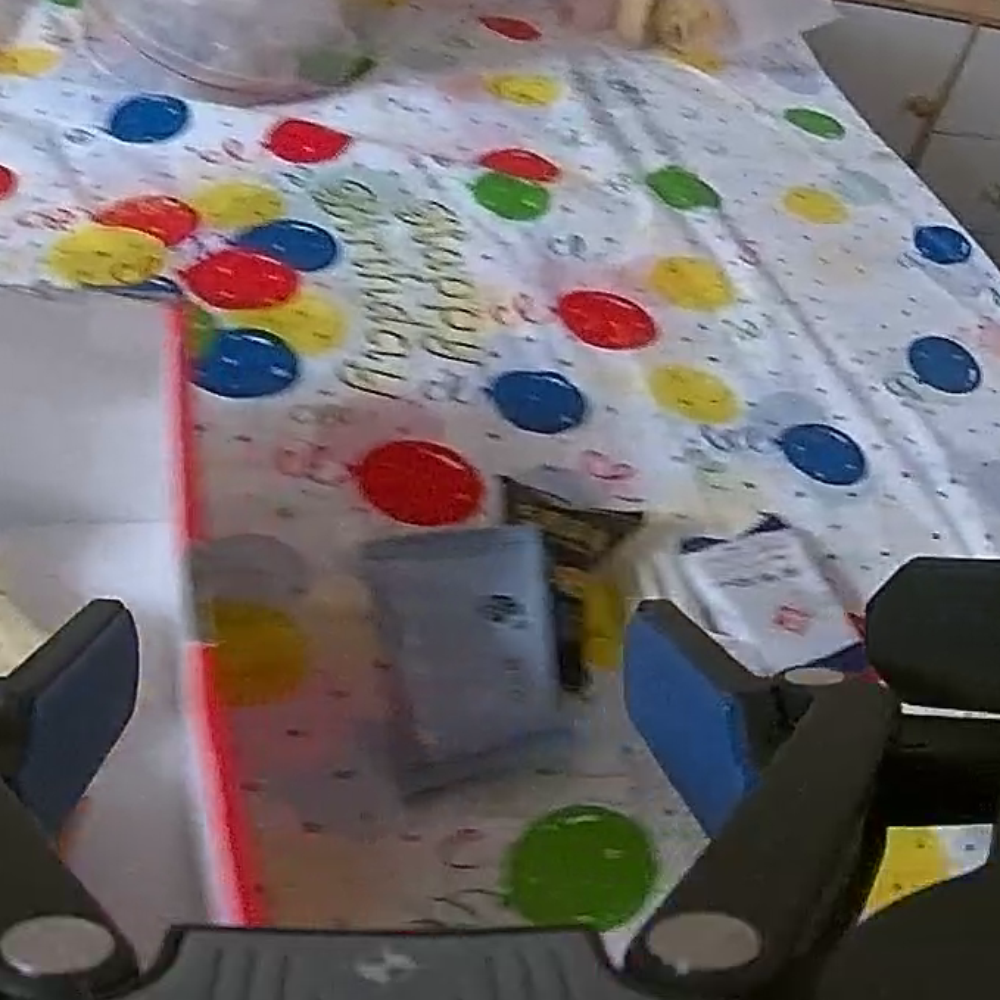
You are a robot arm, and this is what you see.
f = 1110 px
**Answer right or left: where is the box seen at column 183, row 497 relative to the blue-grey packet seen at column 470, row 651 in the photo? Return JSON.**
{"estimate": "left"}

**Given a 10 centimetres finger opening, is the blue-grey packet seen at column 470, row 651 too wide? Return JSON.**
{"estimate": false}

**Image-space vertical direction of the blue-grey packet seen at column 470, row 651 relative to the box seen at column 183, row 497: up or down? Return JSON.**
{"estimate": "down"}

